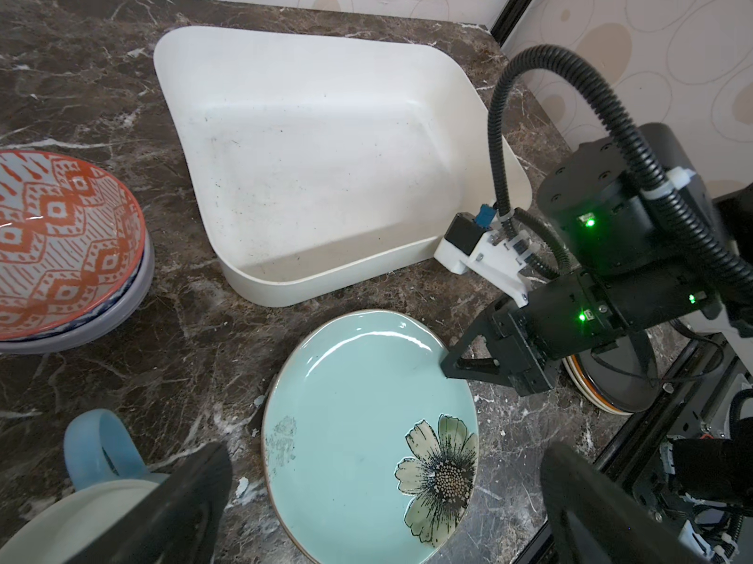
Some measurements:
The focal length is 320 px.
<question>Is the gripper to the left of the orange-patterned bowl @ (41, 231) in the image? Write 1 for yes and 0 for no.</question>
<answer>0</answer>
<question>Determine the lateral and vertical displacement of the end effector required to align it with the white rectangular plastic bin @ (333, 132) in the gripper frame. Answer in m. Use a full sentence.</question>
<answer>In gripper coordinates, pointing the fingers straight at the white rectangular plastic bin @ (333, 132) calls for a shift of 0.059m left and 0.067m up.</answer>
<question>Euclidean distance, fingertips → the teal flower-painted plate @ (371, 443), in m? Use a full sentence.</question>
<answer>The straight-line distance between the gripper tips and the teal flower-painted plate @ (371, 443) is 0.209m.</answer>
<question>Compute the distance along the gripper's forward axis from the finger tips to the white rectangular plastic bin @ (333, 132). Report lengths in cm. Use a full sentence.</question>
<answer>For the fingertips to be even with the white rectangular plastic bin @ (333, 132), the arm must advance 38.3cm.</answer>
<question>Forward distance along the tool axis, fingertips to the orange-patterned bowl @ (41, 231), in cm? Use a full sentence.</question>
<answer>The fingertips would draw level with the orange-patterned bowl @ (41, 231) after a forward move of 15.5cm.</answer>
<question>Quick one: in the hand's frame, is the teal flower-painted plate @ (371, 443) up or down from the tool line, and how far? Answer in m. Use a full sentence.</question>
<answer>In the gripper frame, the vertical correction needed to align with the teal flower-painted plate @ (371, 443) is 0.162m down.</answer>
